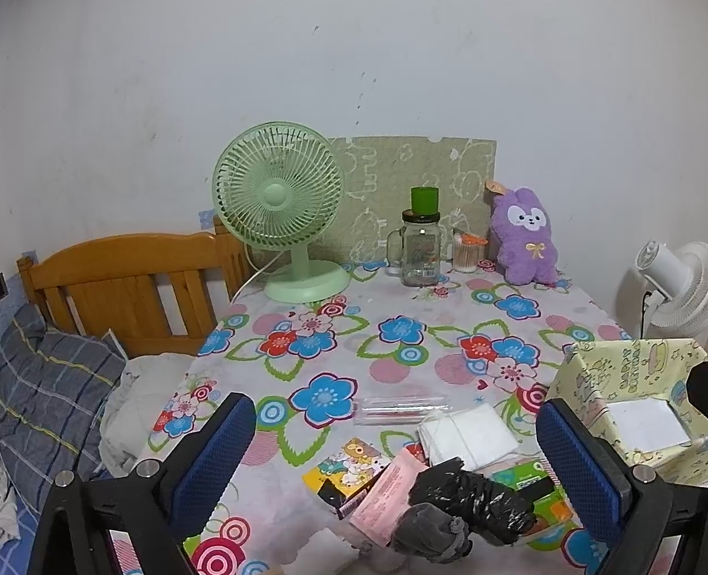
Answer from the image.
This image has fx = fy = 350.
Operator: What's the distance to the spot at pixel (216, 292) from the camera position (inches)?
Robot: Roughly 32.7 inches from the viewpoint.
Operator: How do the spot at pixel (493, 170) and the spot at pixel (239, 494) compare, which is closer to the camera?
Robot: The spot at pixel (239, 494) is nearer.
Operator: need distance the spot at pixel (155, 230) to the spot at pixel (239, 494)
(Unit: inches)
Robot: 28.3 inches or so.
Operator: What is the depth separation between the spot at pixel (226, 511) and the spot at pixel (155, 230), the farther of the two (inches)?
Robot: Roughly 20.1 inches.
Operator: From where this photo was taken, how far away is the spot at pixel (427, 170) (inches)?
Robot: I'd estimate 27.7 inches.
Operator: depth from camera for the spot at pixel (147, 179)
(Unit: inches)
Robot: Looks like 28.1 inches.
